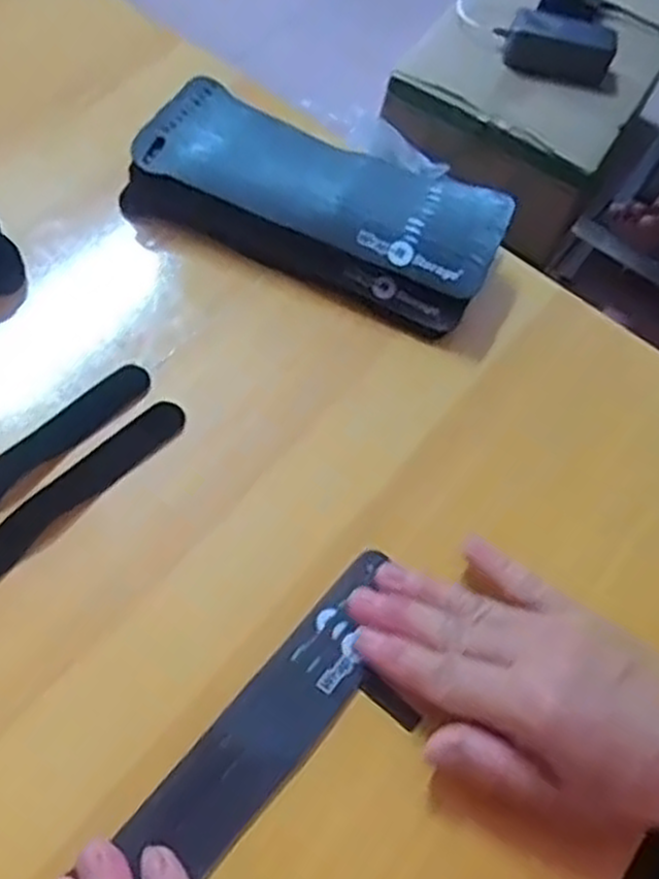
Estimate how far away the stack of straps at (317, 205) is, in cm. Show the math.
Edge pixels: (136, 133), (487, 277)
True size ≈ 21.4 cm
Size in pixels = sqrt((487 - 136)^2 + (277 - 133)^2) = 379 px
Focal length ≈ 830 px
Distance = focal length * true size / size in pixels = 830 * 21.4 / 379 = 46.9 cm
